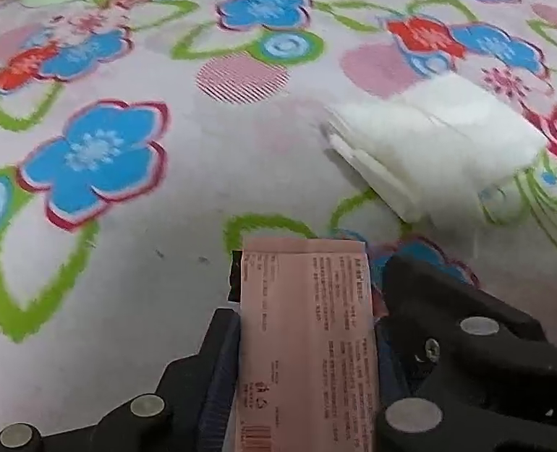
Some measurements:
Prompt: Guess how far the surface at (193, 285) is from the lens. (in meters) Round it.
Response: 0.16 m

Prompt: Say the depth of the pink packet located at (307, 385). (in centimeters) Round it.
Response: 11 cm

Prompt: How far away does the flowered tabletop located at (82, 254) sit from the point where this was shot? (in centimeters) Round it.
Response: 17 cm

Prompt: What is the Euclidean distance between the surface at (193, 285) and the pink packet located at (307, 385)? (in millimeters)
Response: 67 mm

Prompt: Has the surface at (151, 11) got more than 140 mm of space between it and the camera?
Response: Yes

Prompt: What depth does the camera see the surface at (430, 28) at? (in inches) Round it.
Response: 11 in

